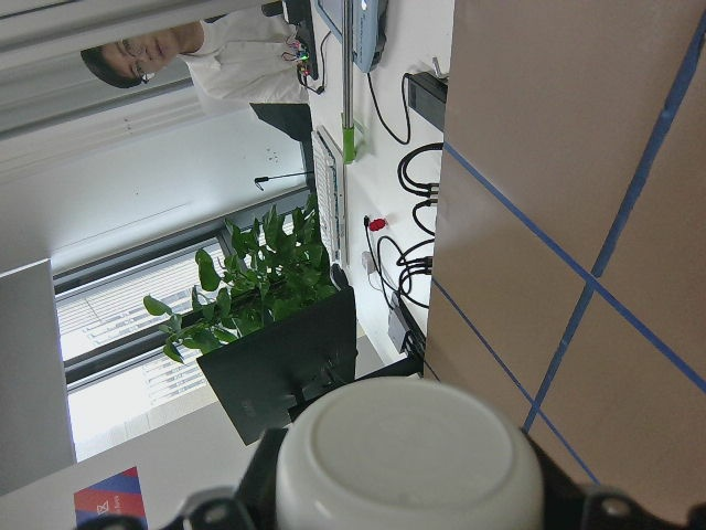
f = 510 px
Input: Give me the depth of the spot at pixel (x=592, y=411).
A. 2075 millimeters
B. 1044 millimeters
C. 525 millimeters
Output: C
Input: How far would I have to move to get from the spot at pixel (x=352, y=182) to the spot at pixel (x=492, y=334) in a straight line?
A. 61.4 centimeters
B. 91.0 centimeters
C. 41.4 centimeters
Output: A
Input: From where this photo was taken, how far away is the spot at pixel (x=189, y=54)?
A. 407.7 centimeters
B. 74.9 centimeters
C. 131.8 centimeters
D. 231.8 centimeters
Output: C
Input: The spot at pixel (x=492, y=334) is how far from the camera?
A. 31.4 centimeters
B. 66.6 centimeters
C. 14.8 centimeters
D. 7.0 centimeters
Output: B
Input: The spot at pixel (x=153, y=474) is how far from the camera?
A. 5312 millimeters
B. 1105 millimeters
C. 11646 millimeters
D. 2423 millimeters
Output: D
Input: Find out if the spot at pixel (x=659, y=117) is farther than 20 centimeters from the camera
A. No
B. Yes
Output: B
